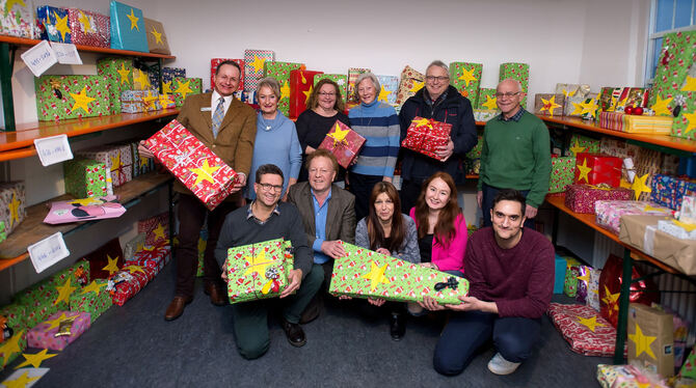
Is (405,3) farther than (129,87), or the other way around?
(405,3)

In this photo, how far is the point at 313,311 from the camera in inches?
129

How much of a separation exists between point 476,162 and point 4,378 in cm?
367

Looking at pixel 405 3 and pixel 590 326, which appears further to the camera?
pixel 405 3

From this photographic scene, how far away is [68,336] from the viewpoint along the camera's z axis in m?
2.89

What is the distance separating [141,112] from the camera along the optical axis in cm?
380

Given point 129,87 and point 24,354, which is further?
point 129,87

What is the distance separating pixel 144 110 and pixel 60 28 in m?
0.99

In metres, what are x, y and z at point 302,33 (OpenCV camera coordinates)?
(-0.43, -1.53, 4.71)

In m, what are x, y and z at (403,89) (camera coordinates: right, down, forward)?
(0.50, -0.94, 4.44)

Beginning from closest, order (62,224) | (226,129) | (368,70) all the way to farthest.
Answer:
(62,224)
(226,129)
(368,70)

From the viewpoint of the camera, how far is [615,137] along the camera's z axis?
11.8 feet

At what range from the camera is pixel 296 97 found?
428 cm

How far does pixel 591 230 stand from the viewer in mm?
4207

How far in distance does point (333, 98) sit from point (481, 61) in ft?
6.34

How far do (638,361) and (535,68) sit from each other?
3.09 metres

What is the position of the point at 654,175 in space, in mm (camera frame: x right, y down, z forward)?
(1810, -107, 2918)

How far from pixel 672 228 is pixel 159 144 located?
9.20 feet

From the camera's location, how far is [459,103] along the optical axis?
11.7 ft

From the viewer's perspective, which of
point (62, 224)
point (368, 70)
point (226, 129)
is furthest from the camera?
point (368, 70)

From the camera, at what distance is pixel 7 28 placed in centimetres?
247

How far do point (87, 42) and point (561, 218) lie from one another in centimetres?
425

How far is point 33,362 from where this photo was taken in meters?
2.70
